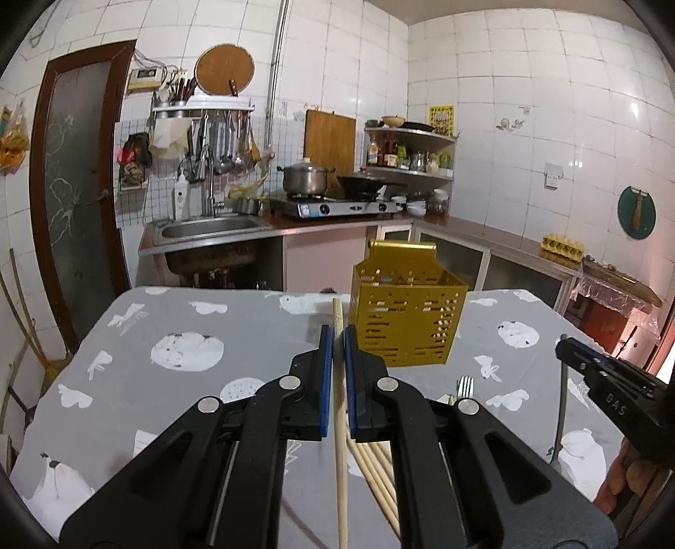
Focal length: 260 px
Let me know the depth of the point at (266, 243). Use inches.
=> It's 47.4 inches away.
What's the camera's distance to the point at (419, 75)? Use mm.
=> Maybe 1848 millimetres.
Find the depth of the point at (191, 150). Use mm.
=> About 1148 millimetres.
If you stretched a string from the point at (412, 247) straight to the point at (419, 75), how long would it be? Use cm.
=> approx 239.2 centimetres
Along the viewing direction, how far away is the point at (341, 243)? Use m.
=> Depth: 1.398 metres.
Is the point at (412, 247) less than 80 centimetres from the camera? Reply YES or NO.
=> YES
